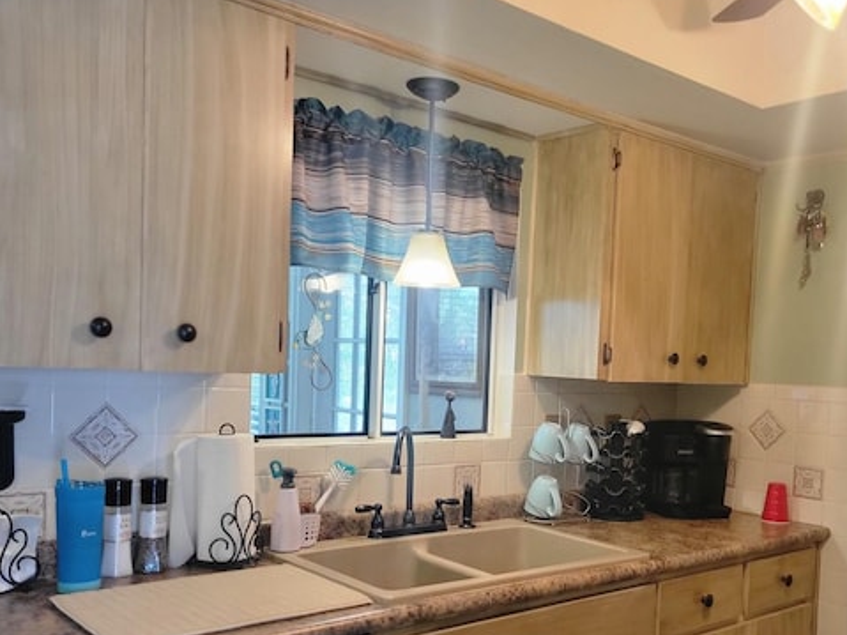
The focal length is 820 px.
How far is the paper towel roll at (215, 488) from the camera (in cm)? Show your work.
Endpoints: (225, 425), (224, 564)
Physical size ≈ 32.7 cm
Size in pixels = sqrt((225 - 224)^2 + (564 - 425)^2) = 139 px
Distance = focal length * physical size / size in pixels = 820 * 32.7 / 139 = 192.9 cm
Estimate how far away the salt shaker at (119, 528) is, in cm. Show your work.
Endpoints: (118, 477), (117, 578)
Physical size ≈ 22.2 cm
Size in pixels = sqrt((118 - 117)^2 + (578 - 477)^2) = 101 px
Distance = focal length * physical size / size in pixels = 820 * 22.2 / 101 = 180.2 cm
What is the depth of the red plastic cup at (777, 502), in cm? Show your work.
Endpoints: (775, 481), (775, 523)
Physical size ≈ 14.9 cm
Size in pixels = 523 - 481 = 42 px
Distance = focal length * physical size / size in pixels = 820 * 14.9 / 42 = 290.9 cm
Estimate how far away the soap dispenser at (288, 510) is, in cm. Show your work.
Endpoints: (286, 466), (285, 552)
Physical size ≈ 22.1 cm
Size in pixels = sqrt((286 - 285)^2 + (552 - 466)^2) = 86 px
Distance = focal length * physical size / size in pixels = 820 * 22.1 / 86 = 210.7 cm
